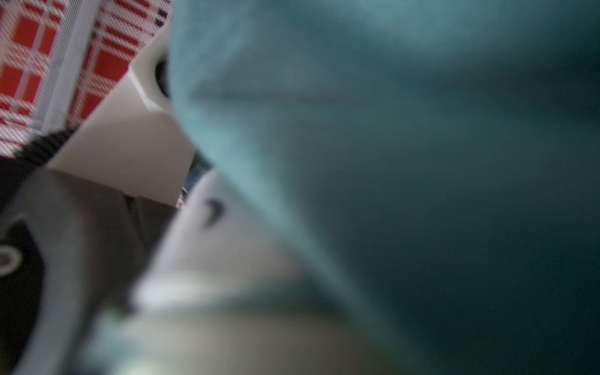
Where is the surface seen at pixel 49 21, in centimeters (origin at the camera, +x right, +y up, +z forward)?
(-57.0, 34.9, 47.9)

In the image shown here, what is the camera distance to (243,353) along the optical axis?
44 mm

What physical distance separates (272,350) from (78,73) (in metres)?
0.76

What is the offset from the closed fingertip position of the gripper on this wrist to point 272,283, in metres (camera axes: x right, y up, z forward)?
(-0.006, 0.031, -0.050)

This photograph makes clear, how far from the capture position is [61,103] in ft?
1.62

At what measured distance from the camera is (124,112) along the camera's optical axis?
8.9cm

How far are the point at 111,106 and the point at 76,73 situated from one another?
0.66 meters

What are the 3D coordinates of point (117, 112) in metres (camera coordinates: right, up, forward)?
(-0.077, 0.029, 0.088)

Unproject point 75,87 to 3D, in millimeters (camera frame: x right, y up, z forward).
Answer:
(-541, 222, 507)

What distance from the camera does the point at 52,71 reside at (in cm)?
48.3

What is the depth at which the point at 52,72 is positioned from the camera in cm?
48.3

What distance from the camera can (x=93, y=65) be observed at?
523mm

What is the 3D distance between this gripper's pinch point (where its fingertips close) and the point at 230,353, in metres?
0.06

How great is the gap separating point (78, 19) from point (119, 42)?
0.08 m

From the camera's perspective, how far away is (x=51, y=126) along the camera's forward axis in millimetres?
489

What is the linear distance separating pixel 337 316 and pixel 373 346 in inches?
0.55

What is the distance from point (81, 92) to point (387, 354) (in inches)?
30.21

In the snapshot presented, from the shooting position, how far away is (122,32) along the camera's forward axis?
54.8 centimetres

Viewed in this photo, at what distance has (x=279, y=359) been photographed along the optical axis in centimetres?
4.4

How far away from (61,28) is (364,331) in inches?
31.67
